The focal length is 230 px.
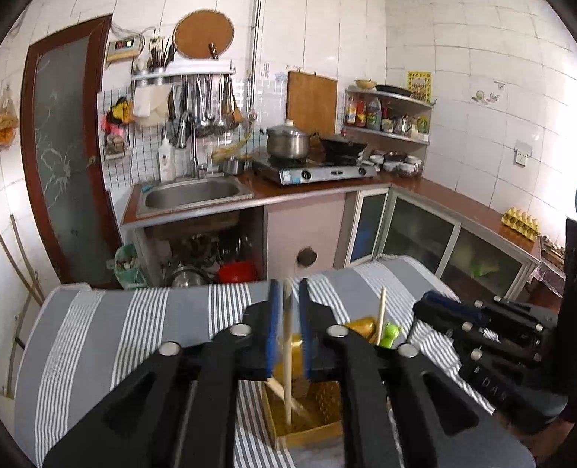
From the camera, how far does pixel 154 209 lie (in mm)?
823

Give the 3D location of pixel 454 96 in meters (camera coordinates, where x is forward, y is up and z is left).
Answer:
(1.210, 1.081, -1.314)

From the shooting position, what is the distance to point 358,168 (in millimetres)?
1305

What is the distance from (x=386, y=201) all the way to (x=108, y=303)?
5.136ft

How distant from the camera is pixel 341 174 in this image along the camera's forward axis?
1245 mm

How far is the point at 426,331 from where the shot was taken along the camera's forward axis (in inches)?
14.83

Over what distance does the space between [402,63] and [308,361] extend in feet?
7.814

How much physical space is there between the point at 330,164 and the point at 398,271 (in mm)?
901

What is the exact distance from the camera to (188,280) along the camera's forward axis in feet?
3.738

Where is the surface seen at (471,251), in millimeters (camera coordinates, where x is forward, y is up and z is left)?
(1022, -108, -1060)

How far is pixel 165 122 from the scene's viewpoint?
41.14 inches

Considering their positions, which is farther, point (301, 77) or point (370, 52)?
point (370, 52)

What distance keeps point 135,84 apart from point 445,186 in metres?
2.243

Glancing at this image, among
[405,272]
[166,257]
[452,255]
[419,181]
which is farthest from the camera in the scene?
[419,181]

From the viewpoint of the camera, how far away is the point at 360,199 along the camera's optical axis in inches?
51.46

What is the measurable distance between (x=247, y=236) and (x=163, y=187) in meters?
0.542

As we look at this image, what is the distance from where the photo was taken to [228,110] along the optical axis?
1181mm

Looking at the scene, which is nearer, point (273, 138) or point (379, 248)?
point (273, 138)

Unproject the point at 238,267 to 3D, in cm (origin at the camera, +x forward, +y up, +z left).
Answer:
(132.5, -19.5, 29.7)

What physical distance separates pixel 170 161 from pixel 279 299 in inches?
51.34

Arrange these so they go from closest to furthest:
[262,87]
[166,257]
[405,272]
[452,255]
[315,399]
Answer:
[315,399]
[405,272]
[452,255]
[262,87]
[166,257]

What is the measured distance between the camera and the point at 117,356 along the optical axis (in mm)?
276
